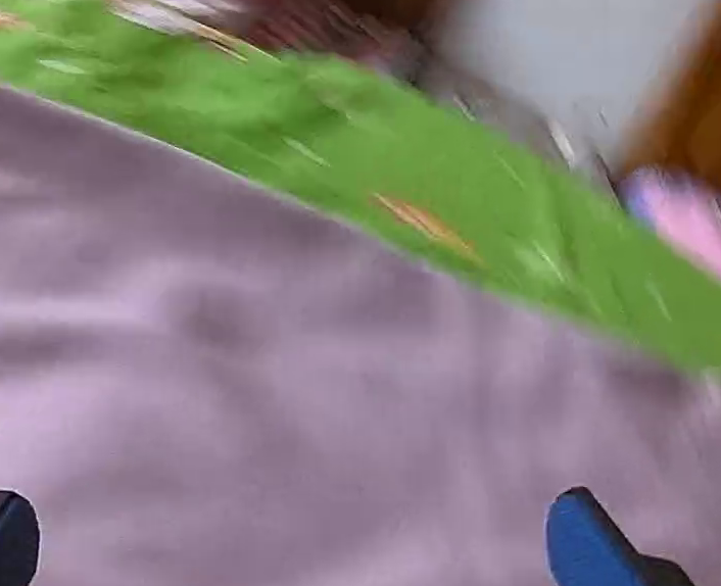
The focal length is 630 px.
(1) Compute the depth of the surface at column 694, row 21 in camera coordinates. (in mm)
Solution: 1451 millimetres
(2) Does the gap between the lens and the surface at column 388, row 40 exceed 960 millimetres?
Solution: yes
(3) Work out how far the surface at column 469, row 352 is from the camera's viewpoint. (in mm)
Solution: 249 millimetres
(4) camera distance: the surface at column 259, row 192 less than the surface at column 277, row 11?
Solution: yes
(5) Camera distance of the surface at column 395, row 250 in mm?
Solution: 276 millimetres
